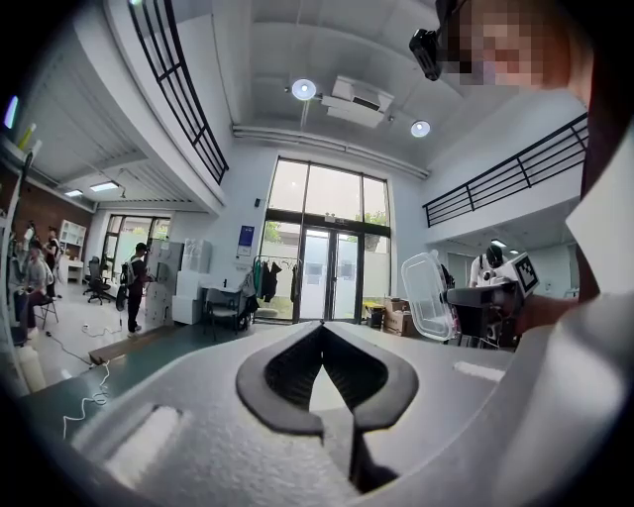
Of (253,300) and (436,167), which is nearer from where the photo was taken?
(253,300)

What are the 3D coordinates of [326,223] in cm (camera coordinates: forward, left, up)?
(381.8, -24.8, 65.1)

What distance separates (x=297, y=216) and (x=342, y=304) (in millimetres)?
2474

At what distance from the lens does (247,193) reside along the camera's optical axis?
328.5 cm

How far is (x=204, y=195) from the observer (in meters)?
2.33

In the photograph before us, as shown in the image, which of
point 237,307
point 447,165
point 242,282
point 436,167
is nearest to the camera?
point 237,307

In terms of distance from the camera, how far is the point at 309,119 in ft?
12.15

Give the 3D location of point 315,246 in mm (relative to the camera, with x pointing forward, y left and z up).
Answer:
(3696, 32, 59)

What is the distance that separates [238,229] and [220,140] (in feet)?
7.30

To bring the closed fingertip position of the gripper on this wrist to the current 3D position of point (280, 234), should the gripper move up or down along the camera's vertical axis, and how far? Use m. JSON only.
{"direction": "up", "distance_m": 0.398}

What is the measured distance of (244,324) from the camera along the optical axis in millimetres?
2504

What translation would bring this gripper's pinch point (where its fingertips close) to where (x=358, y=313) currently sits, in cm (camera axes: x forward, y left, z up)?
(342.5, -103.7, -159.5)

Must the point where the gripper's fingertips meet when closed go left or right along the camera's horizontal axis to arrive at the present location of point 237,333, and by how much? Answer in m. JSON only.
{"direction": "left", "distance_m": 1.432}

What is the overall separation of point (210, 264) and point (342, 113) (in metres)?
4.77

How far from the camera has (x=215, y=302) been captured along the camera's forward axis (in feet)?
7.46

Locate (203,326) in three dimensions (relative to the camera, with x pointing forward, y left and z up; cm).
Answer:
(223.1, 212.9, -147.1)

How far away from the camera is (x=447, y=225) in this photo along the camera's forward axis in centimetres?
329.9

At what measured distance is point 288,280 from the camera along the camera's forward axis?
3371 mm

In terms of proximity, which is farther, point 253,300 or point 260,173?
point 260,173

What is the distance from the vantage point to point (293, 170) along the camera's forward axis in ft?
12.97

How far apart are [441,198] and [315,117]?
4464 mm

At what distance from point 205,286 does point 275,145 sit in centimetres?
404.5

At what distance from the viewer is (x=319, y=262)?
11.970 ft

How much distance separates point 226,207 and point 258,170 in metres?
1.25

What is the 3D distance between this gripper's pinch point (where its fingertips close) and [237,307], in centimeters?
307.2

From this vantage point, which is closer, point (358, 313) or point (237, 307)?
point (237, 307)

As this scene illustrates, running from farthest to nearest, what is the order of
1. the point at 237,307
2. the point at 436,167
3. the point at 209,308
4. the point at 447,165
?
the point at 436,167, the point at 447,165, the point at 237,307, the point at 209,308
